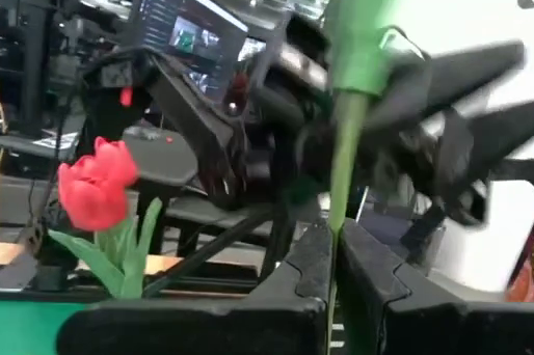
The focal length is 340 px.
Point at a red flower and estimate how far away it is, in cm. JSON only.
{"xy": [95, 182], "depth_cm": 25.5}
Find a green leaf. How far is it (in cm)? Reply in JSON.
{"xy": [83, 249], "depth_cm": 27.4}
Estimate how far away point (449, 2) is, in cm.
246.8
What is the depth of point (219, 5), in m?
0.983
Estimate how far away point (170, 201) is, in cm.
89.0
